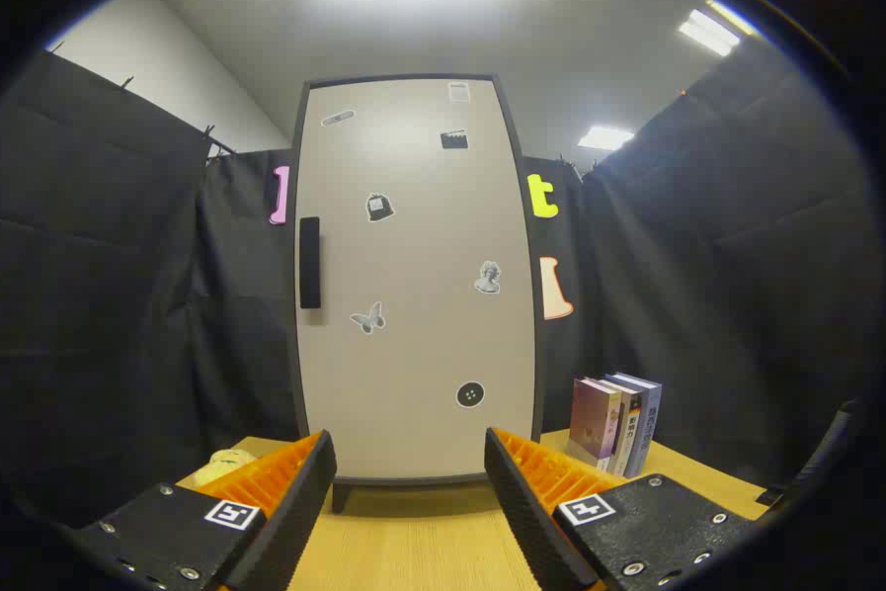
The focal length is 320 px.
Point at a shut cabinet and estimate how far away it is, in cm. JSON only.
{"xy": [415, 276], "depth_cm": 43.5}
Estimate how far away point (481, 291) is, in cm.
43.3
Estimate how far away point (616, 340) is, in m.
1.031
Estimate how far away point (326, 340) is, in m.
0.431
